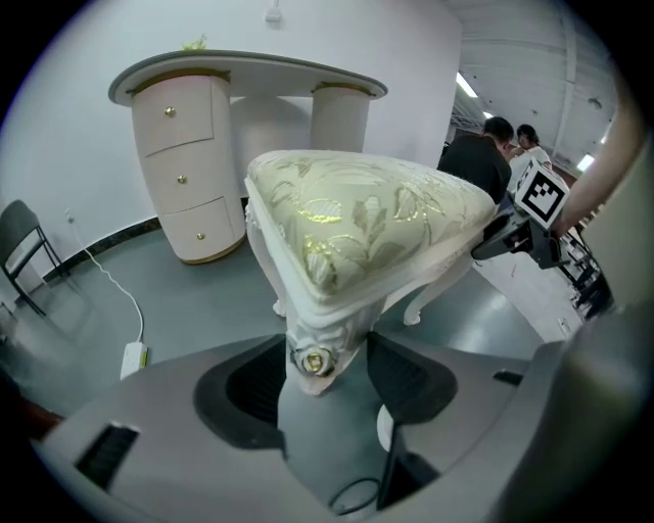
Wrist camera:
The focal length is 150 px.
### Need the farther of the spot at (432, 144) and the spot at (416, 308) from the camera. Answer in a sentence.
The spot at (432, 144) lies farther out.

### Is the spot at (386, 325) at a shallower depth than the spot at (237, 256)? Yes or no?
yes

### depth check: the spot at (314, 142) beyond the spot at (388, 326)? Yes or no?
yes

### How long would a straight line from the spot at (416, 308) to the spot at (386, 325) be? Round it. Tell me briefly.
Somewhere around 11 cm.

